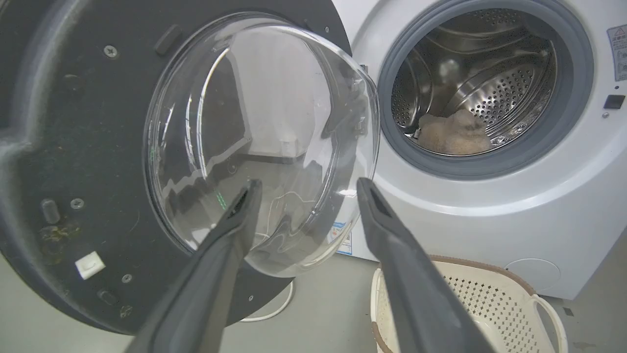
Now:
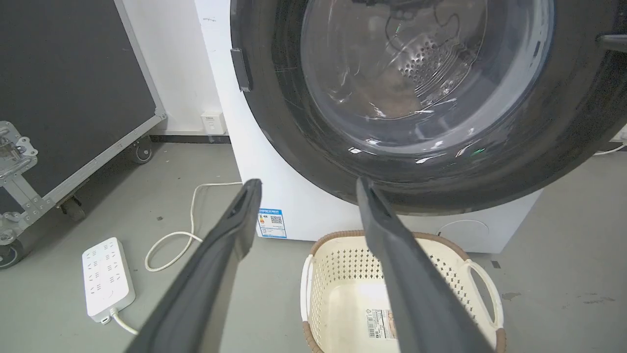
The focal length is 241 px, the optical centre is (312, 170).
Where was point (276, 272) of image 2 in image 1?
[341, 284]
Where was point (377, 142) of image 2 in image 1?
[447, 175]
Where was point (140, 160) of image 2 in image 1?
[229, 172]
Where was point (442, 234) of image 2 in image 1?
[510, 269]
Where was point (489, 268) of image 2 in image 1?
[560, 314]
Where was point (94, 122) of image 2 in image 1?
hidden
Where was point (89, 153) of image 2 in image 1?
hidden
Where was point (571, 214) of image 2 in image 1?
out of view
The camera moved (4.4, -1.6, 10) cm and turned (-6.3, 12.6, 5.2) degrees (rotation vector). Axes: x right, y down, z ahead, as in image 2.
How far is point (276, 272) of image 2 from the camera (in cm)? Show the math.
Match in image 1: (341, 284)
Lens distortion: small
With the camera's turn undone = (341, 284) rotated by (6.3, -12.6, -5.2) degrees = (296, 252)
Shift in x = 296 - 276 = 20 px
Pixels from centre = 296 - 312 = -16 px
Depth = (focal length · move right - pixels from centre · move ahead) / shift = (241 · 4.4 - (-16) · 10) / 20 = (1060.4 - (-160)) / 20 = 1220.4 / 20 = 61.0 cm
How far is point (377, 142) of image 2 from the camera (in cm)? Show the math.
Match in image 1: (447, 175)
Lens distortion: small
With the camera's turn undone = (447, 175) rotated by (6.3, -12.6, -5.2) degrees = (383, 140)
Shift in x = 383 - 377 = 6 px, too small to triangulate
Depth by eye ≈ 44.1 cm
